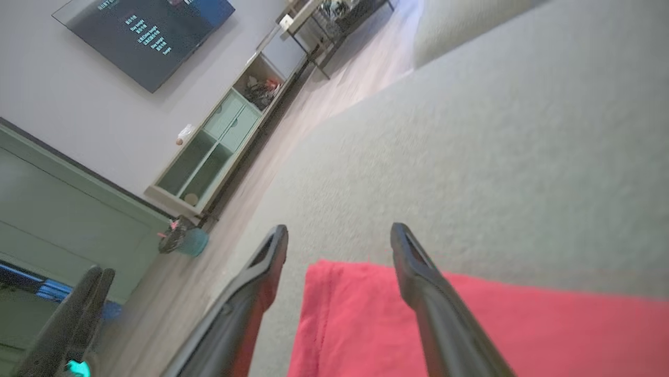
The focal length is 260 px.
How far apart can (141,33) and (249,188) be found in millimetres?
1531

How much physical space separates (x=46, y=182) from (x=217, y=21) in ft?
6.762

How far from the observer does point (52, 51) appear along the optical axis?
1677 mm

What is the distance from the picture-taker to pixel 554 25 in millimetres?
209

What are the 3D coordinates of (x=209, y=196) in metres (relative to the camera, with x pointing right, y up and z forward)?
(-1.035, 0.110, 2.122)

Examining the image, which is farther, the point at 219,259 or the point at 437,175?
the point at 219,259

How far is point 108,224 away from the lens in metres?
2.389

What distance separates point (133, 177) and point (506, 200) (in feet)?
8.246

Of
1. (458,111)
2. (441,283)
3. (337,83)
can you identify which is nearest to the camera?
(441,283)

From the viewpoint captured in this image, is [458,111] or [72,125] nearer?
[458,111]

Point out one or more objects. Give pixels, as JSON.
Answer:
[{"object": "garment", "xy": [355, 324]}]

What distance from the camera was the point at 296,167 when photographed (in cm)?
45.6

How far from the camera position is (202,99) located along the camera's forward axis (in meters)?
2.315

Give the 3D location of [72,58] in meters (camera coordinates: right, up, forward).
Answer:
(-1.900, 1.092, 1.749)

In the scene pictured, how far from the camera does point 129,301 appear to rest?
2.681 m

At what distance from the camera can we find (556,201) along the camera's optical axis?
135mm

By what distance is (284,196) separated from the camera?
0.415 meters

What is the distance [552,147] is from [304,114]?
2.045 meters
